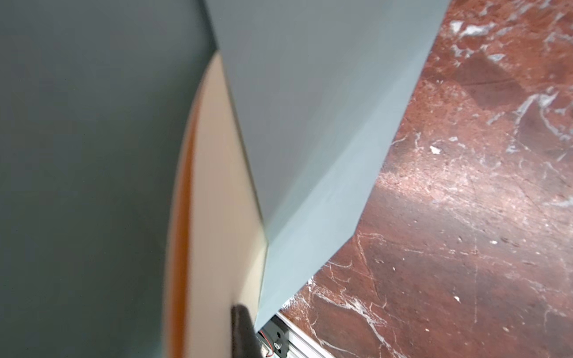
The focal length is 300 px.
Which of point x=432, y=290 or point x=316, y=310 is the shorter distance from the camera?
point x=432, y=290

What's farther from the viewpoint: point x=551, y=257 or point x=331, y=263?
point x=331, y=263

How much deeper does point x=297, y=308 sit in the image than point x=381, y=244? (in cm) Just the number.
12.9

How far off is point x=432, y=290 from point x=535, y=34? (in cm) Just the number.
18.5

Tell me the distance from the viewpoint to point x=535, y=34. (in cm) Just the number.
16.9

